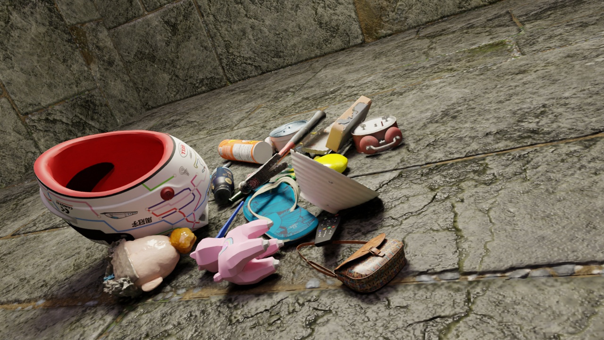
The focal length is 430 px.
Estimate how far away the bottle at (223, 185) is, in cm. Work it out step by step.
Endpoints: (222, 166), (223, 205)
Real size ≈ 9.4 cm
Size in pixels = sqrt((223 - 222)^2 + (205 - 166)^2) = 39 px
Distance from the camera = focal length * real size / size in pixels = 430 * 9.4 / 39 = 103.6 cm
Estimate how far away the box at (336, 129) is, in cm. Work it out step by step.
Endpoints: (306, 152), (371, 100)
Real size ≈ 21.3 cm
Size in pixels = sqrt((371 - 306)^2 + (152 - 100)^2) = 83 px
Distance from the camera = focal length * real size / size in pixels = 430 * 21.3 / 83 = 110.3 cm
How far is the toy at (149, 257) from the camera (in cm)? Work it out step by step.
Endpoints: (104, 291), (194, 234)
Real size ≈ 19.2 cm
Size in pixels = sqrt((194 - 104)^2 + (291 - 234)^2) = 107 px
Distance from the camera = focal length * real size / size in pixels = 430 * 19.2 / 107 = 77.2 cm
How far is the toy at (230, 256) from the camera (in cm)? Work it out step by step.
Endpoints: (201, 269), (282, 240)
Real size ≈ 13.9 cm
Size in pixels = sqrt((282 - 201)^2 + (269 - 240)^2) = 86 px
Distance from the camera = focal length * real size / size in pixels = 430 * 13.9 / 86 = 69.5 cm
